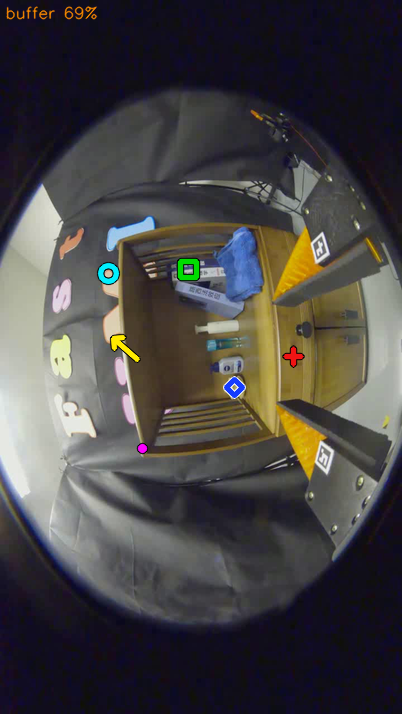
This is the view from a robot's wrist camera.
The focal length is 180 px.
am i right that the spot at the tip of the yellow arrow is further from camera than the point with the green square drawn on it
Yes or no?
Yes.
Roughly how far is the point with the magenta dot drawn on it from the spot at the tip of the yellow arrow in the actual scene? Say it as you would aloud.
Twenty-one inches.
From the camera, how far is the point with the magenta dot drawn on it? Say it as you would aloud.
Sixteen inches.
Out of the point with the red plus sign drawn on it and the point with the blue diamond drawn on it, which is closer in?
The point with the red plus sign drawn on it.
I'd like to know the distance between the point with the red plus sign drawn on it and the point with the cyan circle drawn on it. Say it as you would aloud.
Thirty-six inches.
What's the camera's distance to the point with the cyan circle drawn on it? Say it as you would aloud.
Twenty-seven inches.
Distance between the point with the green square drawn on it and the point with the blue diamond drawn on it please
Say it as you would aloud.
Eighteen inches.
